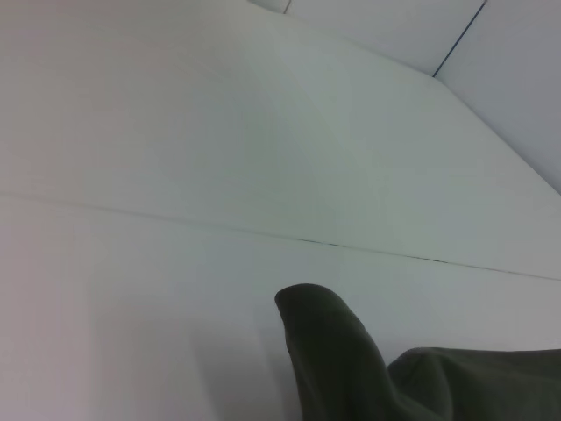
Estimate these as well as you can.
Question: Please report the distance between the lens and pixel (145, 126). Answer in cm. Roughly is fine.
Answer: Roughly 41 cm

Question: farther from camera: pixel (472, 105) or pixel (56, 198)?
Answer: Pixel (472, 105)

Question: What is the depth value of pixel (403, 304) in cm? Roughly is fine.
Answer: Roughly 39 cm

